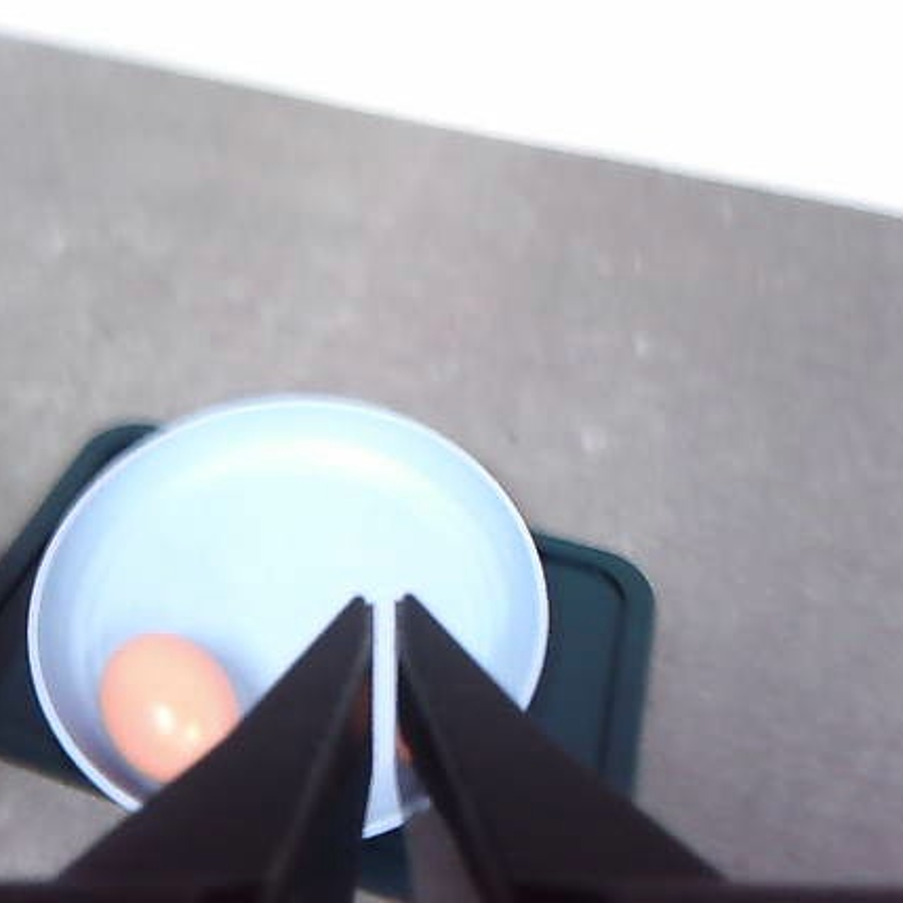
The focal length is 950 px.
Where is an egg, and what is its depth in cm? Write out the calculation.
Pixel: (167, 697)
Opposite edges: (116, 747), (209, 655)
Apparent size = √((209 - 116)² + (747 - 655)²) = 131 px
Real size ≈ 4.3 cm
Distance from the camera = focal length · real size / apparent size = 950 · 4.3 / 131 = 31.2 cm
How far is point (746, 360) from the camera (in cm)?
53.6
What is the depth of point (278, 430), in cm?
43.6
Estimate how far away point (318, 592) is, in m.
0.40
